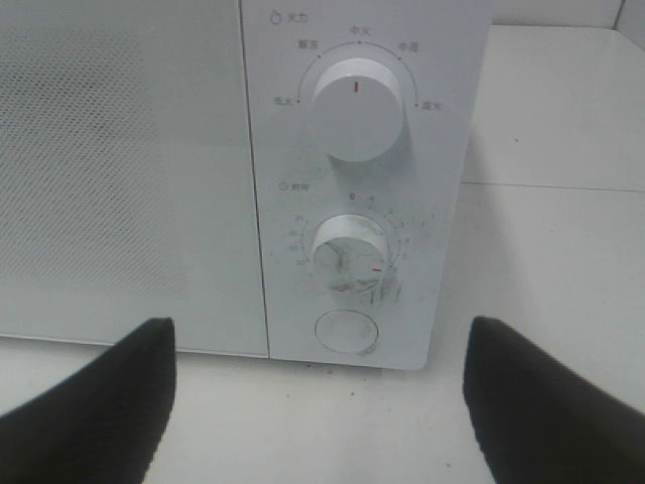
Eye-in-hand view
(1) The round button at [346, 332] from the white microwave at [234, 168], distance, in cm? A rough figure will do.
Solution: Looks like 12 cm.
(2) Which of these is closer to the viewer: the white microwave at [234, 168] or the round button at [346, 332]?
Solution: I'd say the white microwave.
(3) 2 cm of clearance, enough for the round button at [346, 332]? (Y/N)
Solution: N
